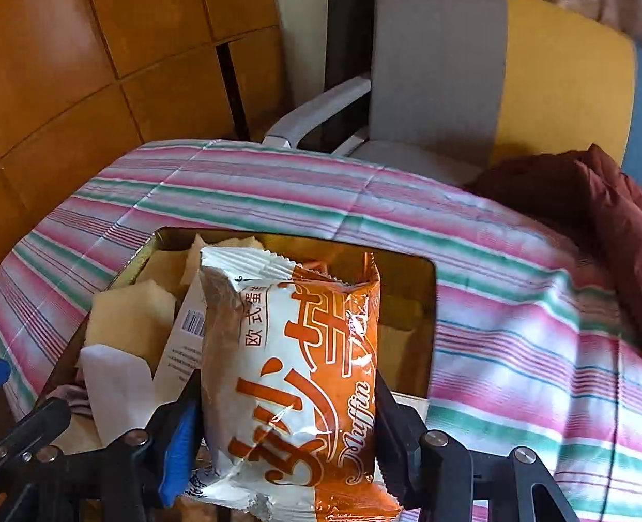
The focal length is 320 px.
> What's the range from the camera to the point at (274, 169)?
About 451 millimeters from the camera.
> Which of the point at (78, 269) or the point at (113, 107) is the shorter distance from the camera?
The nearer one is the point at (78, 269).
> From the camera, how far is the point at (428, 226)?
Somewhere near 337 millimeters.
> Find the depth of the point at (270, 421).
It's 76 millimeters away.
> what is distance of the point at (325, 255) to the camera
272 millimeters or so.
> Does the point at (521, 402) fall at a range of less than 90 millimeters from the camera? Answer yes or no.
no
